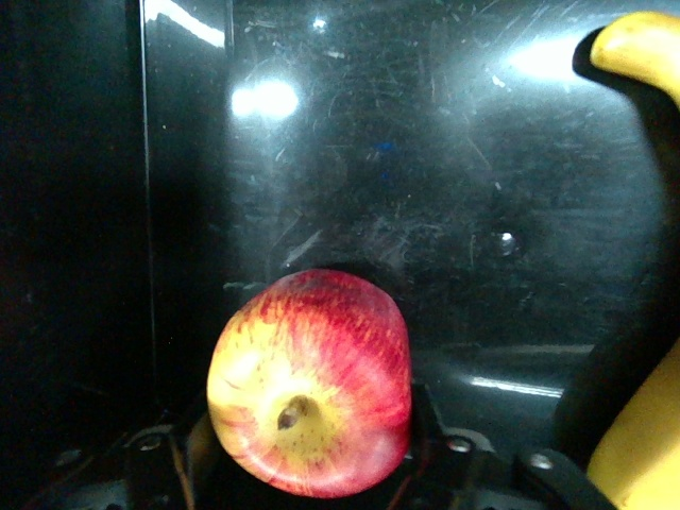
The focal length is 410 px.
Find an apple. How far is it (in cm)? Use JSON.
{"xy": [310, 372], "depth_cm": 11.6}
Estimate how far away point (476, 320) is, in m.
0.17
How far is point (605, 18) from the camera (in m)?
0.14
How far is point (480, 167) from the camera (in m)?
0.15
